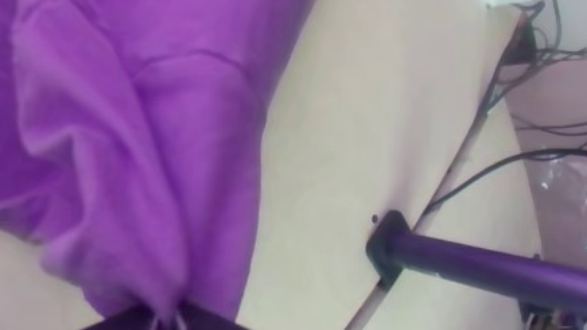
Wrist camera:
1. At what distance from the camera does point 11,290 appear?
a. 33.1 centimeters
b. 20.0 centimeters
b. 20.0 centimeters
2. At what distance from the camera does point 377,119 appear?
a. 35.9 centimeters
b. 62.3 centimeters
a. 35.9 centimeters
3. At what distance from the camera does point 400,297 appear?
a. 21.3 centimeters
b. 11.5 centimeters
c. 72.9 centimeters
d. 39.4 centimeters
d. 39.4 centimeters
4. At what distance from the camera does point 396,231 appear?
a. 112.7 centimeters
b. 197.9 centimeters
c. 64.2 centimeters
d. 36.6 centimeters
d. 36.6 centimeters
